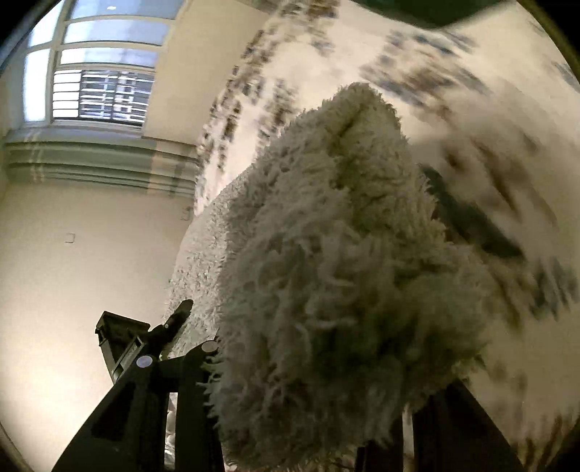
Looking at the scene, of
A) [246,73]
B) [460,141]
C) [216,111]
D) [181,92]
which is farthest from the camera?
[181,92]

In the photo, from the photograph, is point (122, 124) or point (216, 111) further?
point (122, 124)

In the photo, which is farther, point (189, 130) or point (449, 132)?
point (189, 130)

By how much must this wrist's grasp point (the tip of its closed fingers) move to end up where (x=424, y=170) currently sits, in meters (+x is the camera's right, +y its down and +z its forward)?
(0.172, -0.134, 0.113)

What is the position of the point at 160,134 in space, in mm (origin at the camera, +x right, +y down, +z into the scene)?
(-1111, -948, 1501)

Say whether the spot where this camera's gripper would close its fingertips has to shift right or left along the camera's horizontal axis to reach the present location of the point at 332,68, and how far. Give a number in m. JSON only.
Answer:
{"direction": "right", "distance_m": 0.079}

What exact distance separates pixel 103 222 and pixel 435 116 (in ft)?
7.597

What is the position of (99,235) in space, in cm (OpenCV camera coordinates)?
(-170.6, -8.9, 146.5)

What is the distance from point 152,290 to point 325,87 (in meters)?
1.910

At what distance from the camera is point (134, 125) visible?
57.54 inches

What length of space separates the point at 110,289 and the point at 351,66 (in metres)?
2.057

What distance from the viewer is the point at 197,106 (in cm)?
136.3

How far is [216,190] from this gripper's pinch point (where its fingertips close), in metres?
0.671

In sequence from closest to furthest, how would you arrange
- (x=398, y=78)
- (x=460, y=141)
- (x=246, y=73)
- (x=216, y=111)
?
(x=460, y=141) → (x=398, y=78) → (x=246, y=73) → (x=216, y=111)

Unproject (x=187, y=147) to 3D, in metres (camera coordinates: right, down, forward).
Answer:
(-0.898, -0.855, 1.677)

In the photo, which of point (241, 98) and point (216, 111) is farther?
point (216, 111)

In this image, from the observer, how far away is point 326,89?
327 mm

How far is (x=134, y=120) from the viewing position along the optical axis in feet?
4.713

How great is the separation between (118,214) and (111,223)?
0.363 feet

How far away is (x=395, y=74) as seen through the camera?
261mm

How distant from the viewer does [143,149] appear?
1.478 metres

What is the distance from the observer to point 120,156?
1392 mm

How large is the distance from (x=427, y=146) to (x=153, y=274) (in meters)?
2.027

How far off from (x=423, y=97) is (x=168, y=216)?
2226 mm

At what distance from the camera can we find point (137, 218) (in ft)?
5.750

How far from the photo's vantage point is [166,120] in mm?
1394
